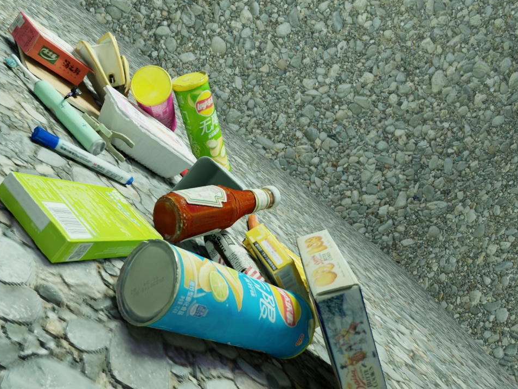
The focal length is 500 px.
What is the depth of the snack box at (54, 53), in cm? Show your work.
Opposite edges: (11, 23), (85, 75)
Physical span parallel to the image plane ~ 15.7 cm
Span in pixels = sqrt((85 - 11)**2 + (75 - 23)**2) = 90 px
Distance from the camera = focal length * physical span / span in pixels = 500 * 15.7 / 90 = 87.2 cm
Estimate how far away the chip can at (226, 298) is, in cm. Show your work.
Opposite edges: (117, 276), (314, 322)
Physical span parallel to the image plane ~ 18.6 cm
Span in pixels = sqrt((314 - 117)**2 + (322 - 276)**2) = 202 px
Distance from the camera = focal length * physical span / span in pixels = 500 * 18.6 / 202 = 46.0 cm
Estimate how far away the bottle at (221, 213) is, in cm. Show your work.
Opposite edges: (153, 224), (278, 190)
Physical span parallel to the image plane ~ 16.9 cm
Span in pixels = sqrt((278 - 153)**2 + (224 - 190)**2) = 130 px
Distance from the camera = focal length * physical span / span in pixels = 500 * 16.9 / 130 = 65.0 cm
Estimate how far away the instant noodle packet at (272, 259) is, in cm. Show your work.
Opposite edges: (245, 234), (309, 294)
Physical span parallel to the image plane ~ 14.4 cm
Span in pixels = sqrt((309 - 245)**2 + (294 - 234)**2) = 88 px
Distance from the camera = focal length * physical span / span in pixels = 500 * 14.4 / 88 = 81.8 cm
